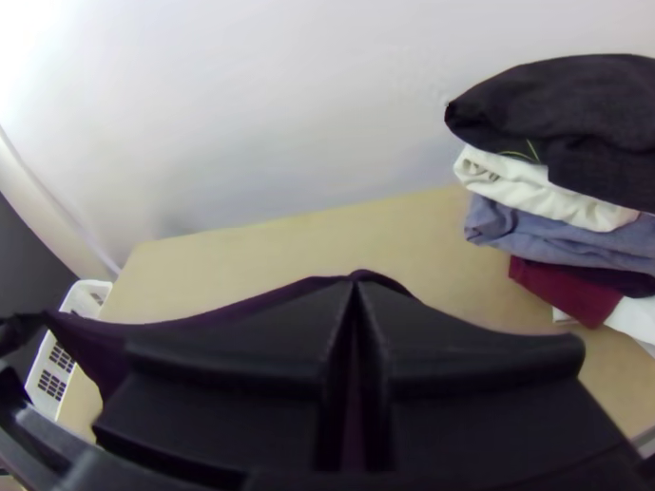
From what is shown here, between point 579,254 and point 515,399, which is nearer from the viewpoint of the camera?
point 515,399

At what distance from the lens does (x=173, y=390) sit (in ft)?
0.135

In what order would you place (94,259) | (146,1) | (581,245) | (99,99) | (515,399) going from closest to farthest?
(515,399)
(581,245)
(146,1)
(99,99)
(94,259)

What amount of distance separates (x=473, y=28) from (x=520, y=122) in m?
0.253

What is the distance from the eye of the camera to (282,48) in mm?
422

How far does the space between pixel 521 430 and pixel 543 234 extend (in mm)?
238

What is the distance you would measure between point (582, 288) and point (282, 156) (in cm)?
51.6

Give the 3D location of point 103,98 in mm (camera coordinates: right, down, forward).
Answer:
(-506, -297, 538)

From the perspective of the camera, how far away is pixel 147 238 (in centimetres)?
91.2

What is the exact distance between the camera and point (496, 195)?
0.235 meters

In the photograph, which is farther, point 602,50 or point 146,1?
point 146,1

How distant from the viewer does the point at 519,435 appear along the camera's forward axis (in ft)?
0.103

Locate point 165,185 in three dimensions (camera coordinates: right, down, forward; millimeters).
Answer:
(-394, -132, 714)

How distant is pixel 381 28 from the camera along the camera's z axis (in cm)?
36.9

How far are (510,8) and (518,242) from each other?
0.327 metres

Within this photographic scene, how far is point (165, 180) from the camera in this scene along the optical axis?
70.1 cm

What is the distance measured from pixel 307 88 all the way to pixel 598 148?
0.427 metres

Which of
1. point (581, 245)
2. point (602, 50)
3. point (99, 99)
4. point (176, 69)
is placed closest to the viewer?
point (581, 245)

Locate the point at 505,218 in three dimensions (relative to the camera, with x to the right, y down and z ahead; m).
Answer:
(0.148, -0.019, 0.245)

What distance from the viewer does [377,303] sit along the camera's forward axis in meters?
0.074

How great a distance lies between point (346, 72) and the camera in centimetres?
43.6

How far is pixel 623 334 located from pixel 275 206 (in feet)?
2.114

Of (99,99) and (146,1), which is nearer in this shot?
(146,1)
